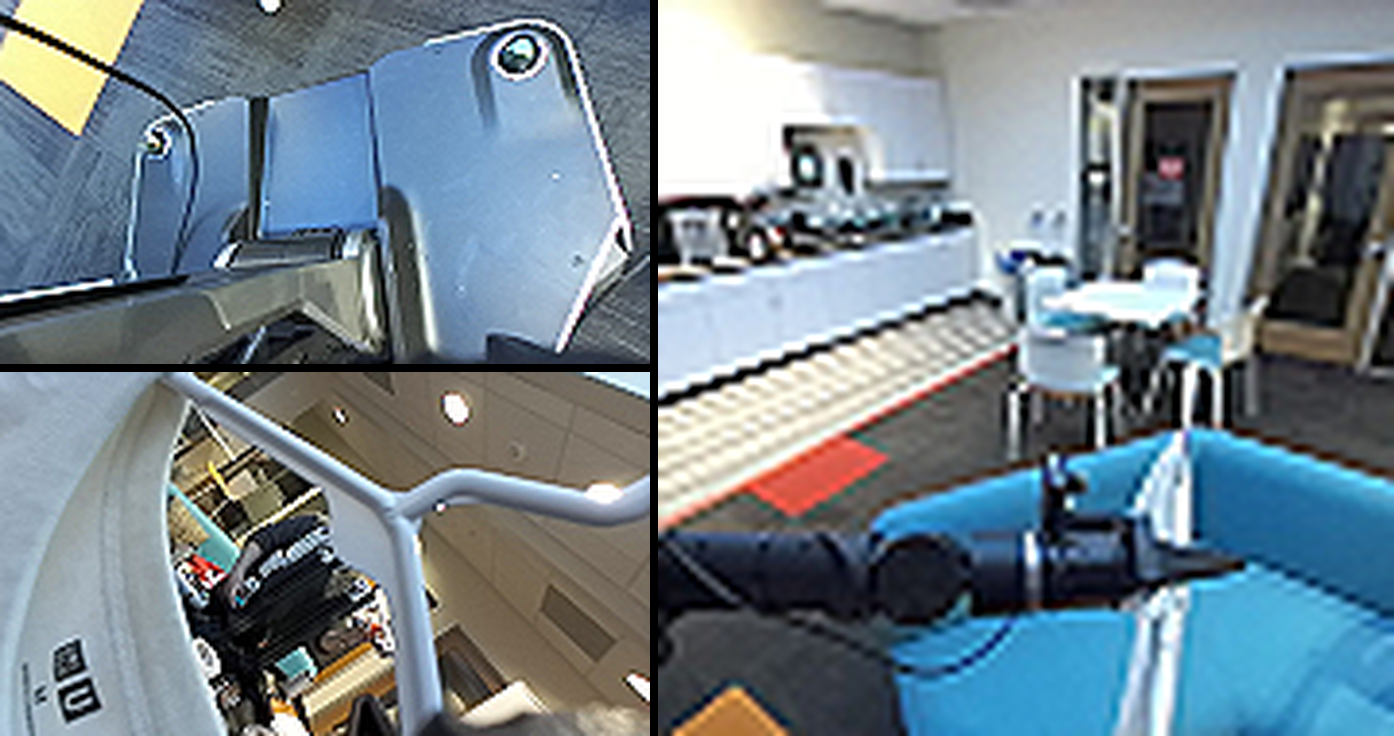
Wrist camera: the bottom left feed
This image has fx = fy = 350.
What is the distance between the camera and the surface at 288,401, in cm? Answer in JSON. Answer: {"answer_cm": 365.5}
